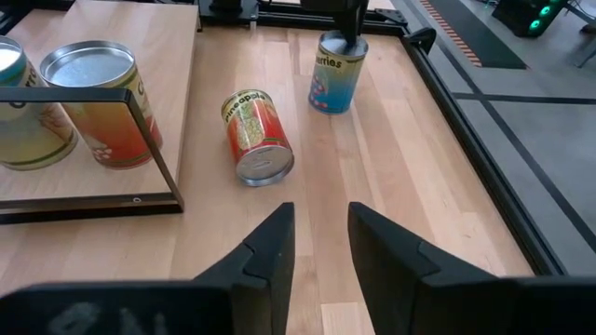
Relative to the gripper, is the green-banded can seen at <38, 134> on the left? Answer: yes
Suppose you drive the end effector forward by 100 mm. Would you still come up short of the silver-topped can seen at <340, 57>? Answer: yes
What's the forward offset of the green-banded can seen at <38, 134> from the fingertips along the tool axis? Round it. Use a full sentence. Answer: In the gripper's forward direction, the gap from the tips to the green-banded can seen at <38, 134> measures 6 in.
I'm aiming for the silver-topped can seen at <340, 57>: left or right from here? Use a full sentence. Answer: Aligning the TCP with the silver-topped can seen at <340, 57> requires a shift to the right.
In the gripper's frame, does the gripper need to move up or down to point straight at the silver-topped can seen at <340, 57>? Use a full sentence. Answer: In the gripper's own frame, pointing straight at the silver-topped can seen at <340, 57> requires the gripper to move up.
